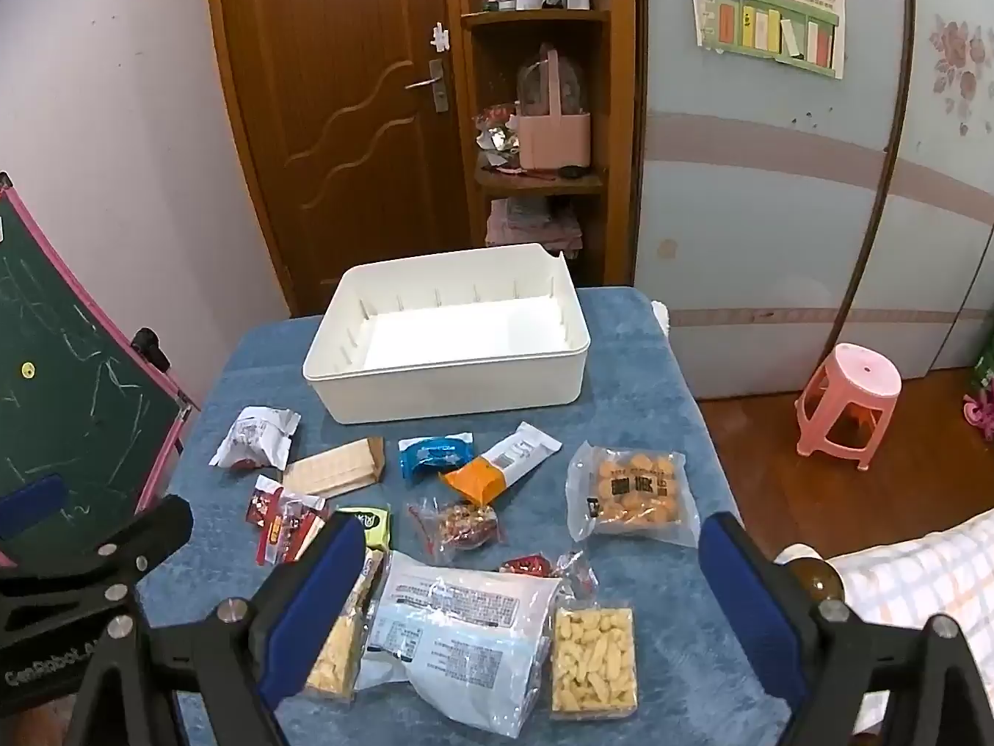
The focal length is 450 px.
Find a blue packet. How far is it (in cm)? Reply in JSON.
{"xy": [446, 453], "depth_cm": 44.1}
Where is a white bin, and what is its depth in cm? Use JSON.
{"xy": [475, 330], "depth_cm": 61.7}
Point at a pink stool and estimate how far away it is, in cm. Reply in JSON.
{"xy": [854, 373], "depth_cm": 104.8}
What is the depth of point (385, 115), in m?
1.266
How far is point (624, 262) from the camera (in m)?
1.026
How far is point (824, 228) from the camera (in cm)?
97.2
